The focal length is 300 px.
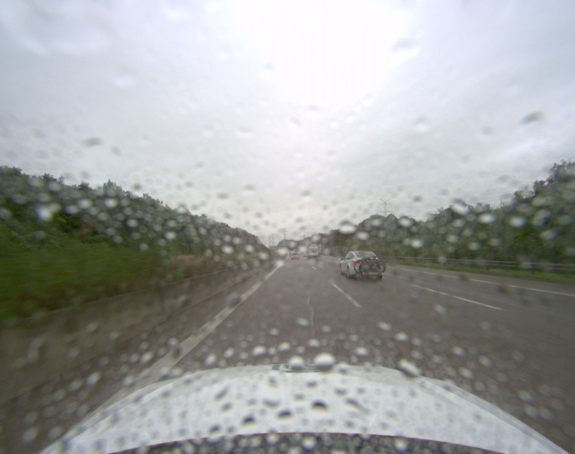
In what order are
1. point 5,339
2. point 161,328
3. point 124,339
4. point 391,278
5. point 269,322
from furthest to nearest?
point 391,278 > point 269,322 > point 161,328 > point 124,339 > point 5,339

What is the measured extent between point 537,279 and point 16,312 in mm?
19612

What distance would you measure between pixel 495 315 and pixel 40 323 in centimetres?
867

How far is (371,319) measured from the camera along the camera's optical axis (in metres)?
6.65

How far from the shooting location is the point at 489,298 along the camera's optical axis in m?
9.59

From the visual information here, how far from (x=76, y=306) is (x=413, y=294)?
9799 millimetres

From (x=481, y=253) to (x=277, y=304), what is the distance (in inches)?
1013

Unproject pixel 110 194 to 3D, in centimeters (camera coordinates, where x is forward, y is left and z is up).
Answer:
(7426, 4259, 762)

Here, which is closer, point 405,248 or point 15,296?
point 15,296

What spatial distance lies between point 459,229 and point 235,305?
41956mm

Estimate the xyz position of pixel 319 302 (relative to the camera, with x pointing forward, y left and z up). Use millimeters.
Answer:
(9108, -993, -2320)

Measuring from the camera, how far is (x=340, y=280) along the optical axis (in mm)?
16037

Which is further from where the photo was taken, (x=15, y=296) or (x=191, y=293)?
(x=191, y=293)

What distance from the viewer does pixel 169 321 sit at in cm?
668

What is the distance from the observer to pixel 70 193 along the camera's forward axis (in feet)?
201

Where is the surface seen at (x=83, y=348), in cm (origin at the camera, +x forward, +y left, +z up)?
(422, 290, -171)

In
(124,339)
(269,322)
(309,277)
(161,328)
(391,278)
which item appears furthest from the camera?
(309,277)

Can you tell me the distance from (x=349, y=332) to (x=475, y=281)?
12398 mm

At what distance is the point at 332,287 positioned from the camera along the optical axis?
13.2 metres

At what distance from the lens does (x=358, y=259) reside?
1554 centimetres

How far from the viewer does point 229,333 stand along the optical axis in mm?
5832

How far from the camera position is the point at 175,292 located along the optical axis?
25.0 feet

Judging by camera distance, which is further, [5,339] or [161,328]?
[161,328]
